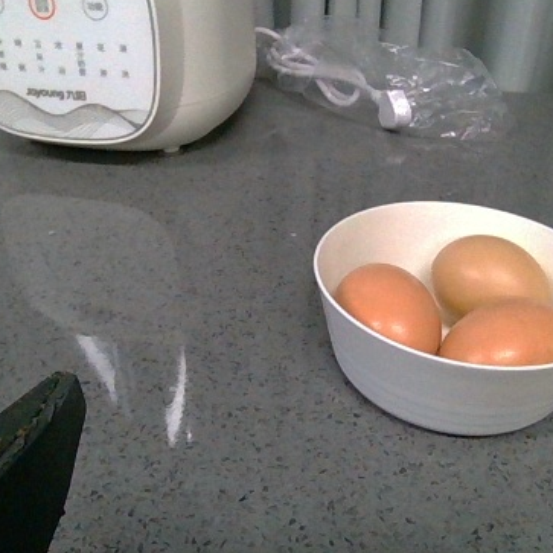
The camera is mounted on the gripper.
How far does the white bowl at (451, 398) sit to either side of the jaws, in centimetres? Estimate: 5.4 cm to the right.
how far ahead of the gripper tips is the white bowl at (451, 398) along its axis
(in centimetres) The white bowl at (451, 398): 8.0 cm.
